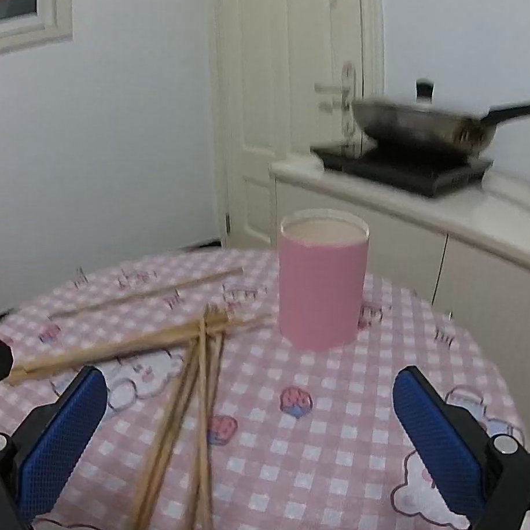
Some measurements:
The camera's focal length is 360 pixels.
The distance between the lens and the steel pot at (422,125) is 0.54 m.
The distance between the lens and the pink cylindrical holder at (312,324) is 0.32 m.
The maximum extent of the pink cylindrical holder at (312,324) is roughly 0.13 m.
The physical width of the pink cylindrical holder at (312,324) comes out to 0.08 m.
